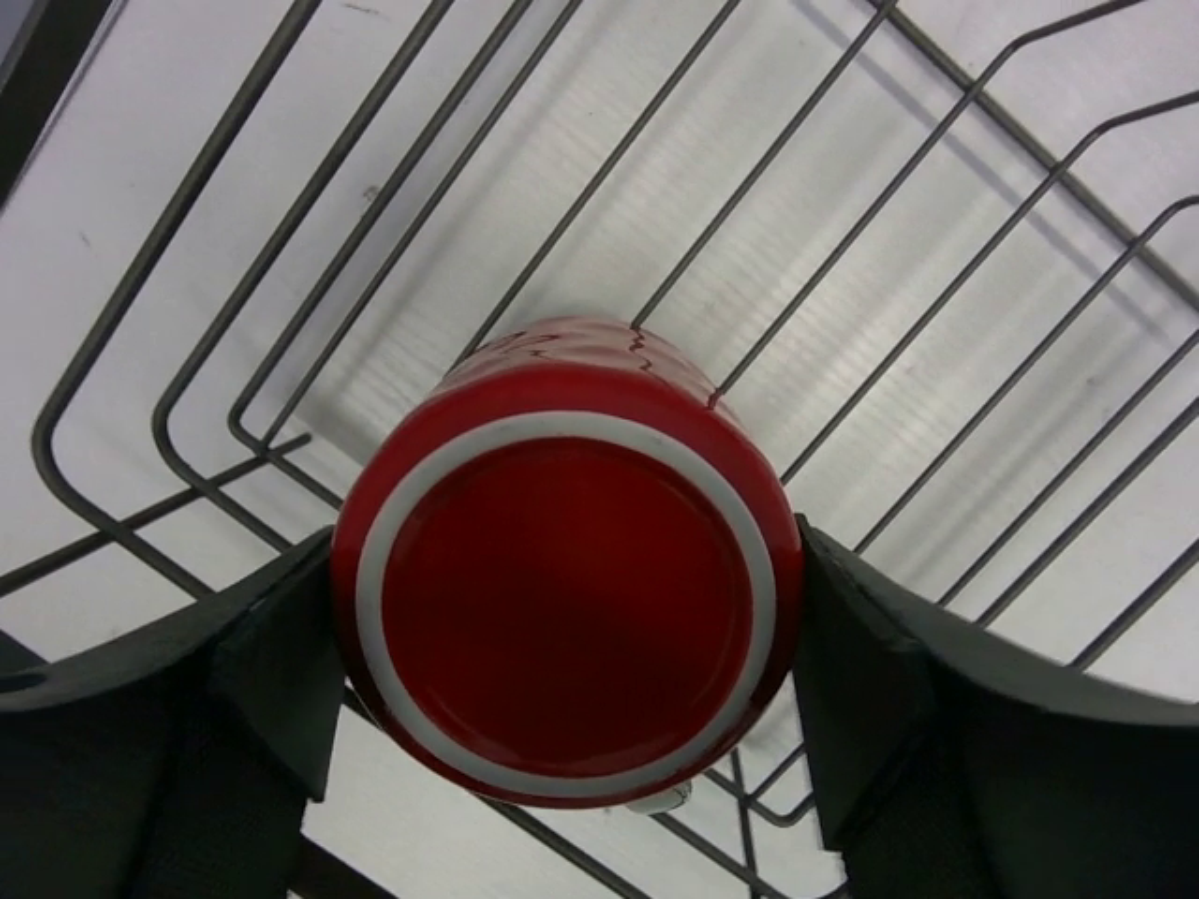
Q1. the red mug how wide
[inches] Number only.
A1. 3.0

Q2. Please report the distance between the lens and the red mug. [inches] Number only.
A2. 4.6

